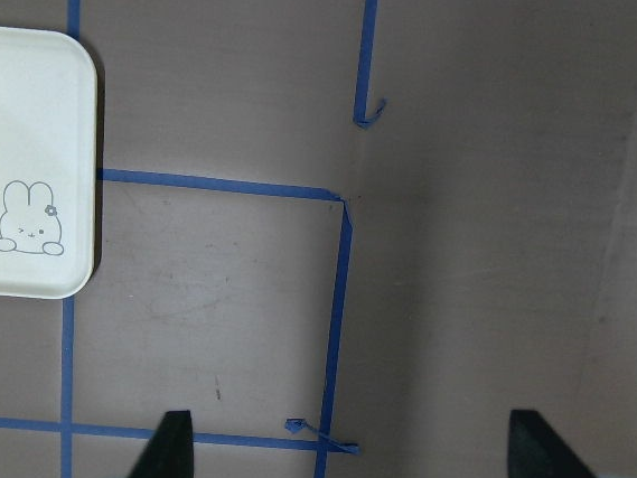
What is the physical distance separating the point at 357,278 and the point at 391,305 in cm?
4.0

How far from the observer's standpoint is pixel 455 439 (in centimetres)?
50.0

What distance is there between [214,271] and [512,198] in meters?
0.271

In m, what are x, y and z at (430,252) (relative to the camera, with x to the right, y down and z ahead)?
(0.100, 0.012, 0.465)

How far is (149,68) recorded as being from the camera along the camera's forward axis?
1.404ft

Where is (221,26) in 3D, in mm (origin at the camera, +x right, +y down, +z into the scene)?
(-80, -174, 424)

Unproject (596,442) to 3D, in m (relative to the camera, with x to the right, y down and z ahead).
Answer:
(0.270, 0.198, 0.507)

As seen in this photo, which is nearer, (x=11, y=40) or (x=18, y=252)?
(x=11, y=40)

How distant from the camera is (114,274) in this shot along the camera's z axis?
0.459m

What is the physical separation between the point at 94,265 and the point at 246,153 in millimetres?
167

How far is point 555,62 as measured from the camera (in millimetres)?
438

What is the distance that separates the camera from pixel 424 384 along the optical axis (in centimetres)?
48.8

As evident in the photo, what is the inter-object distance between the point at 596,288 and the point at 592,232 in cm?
5.3

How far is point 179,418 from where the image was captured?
140 mm

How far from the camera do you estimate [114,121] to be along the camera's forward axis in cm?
43.5

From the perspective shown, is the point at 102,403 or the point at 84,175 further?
the point at 102,403

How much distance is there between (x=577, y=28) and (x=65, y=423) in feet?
1.881

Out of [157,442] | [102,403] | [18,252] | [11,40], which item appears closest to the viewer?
[157,442]

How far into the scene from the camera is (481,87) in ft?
1.442

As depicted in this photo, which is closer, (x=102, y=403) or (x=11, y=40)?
(x=11, y=40)

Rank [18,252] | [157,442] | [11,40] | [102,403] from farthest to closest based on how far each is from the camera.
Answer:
[102,403]
[18,252]
[11,40]
[157,442]

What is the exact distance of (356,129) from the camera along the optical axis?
443 mm

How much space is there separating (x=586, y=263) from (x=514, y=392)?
137mm
